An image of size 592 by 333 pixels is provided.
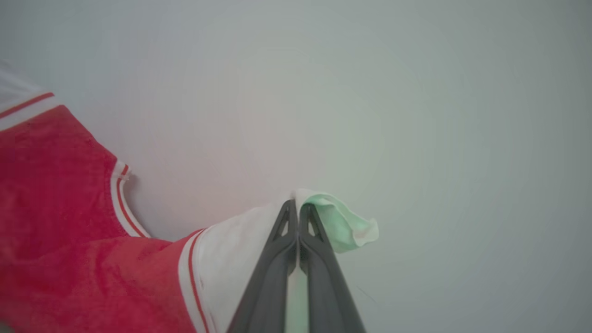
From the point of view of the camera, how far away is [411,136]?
17.8 cm

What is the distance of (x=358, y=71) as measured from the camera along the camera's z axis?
0.180m

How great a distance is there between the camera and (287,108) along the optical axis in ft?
0.625

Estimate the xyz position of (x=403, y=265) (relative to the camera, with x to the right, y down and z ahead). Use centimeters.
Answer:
(9.0, 8.4, 19.2)

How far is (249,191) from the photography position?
20.4 cm

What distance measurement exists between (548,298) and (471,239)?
0.262 feet

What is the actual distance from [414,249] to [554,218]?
0.336 feet

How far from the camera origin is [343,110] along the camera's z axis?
185 millimetres

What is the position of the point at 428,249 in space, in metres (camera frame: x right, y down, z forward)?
(0.108, 0.068, 0.185)

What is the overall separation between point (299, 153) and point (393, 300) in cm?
15.5

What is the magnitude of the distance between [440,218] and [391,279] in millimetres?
66

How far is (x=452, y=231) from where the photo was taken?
181mm

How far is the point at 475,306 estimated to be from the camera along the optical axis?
0.187 metres

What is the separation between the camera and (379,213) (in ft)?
0.617

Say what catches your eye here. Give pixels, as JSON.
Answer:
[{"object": "garment", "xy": [55, 194]}]
